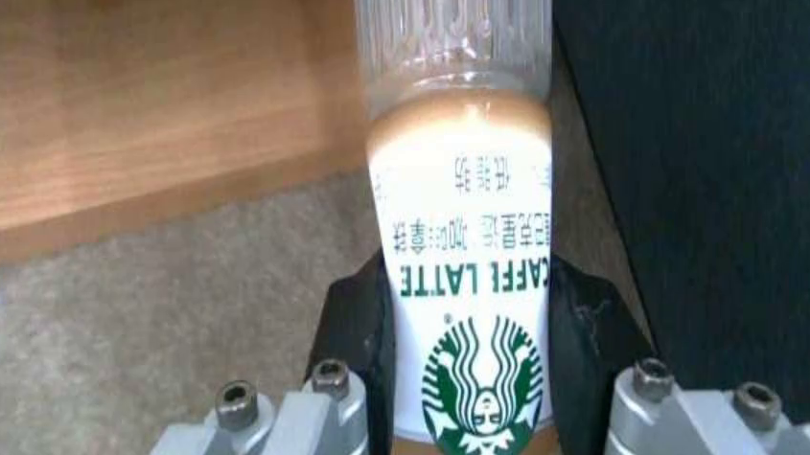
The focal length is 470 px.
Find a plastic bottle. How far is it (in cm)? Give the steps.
Position in the image: (464, 291)
Endpoints: (385, 259), (548, 258)
Size in pixels = sqrt((548 - 385)^2 + (259 - 258)^2) = 163 px
Real size: about 3.9 cm
Distance from the camera = focal length * real size / size in pixels = 470 * 3.9 / 163 = 11.2 cm
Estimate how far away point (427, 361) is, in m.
0.107
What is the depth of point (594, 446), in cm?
9.4
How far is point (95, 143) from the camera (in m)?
0.345
